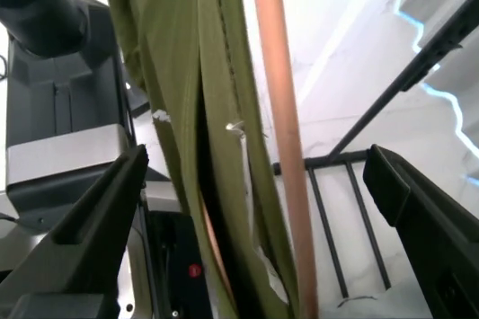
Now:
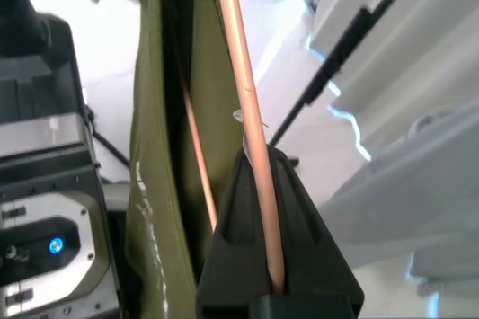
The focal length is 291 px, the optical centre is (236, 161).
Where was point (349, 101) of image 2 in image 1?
[451, 76]
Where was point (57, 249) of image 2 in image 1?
hidden
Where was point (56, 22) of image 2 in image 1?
[97, 7]
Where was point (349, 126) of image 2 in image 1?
[448, 106]
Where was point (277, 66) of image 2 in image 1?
[357, 36]
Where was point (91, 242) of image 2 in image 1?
[130, 289]
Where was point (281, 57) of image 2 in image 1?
[362, 24]
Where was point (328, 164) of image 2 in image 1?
[418, 156]
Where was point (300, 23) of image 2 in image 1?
out of view
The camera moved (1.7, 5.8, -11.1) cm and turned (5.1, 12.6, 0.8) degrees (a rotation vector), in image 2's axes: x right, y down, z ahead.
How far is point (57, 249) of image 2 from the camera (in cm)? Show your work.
In image 1: hidden, so can't triangulate
Depth ≈ 37.3 cm
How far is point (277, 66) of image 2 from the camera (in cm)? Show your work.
In image 1: (357, 36)
Lens distortion: small
With the camera's turn undone = (357, 36) rotated by (-5.1, -12.6, -0.8) degrees = (283, 71)
Disparity in x = 283 − 277 = 6 px, too small to triangulate
Depth ≈ 151.2 cm
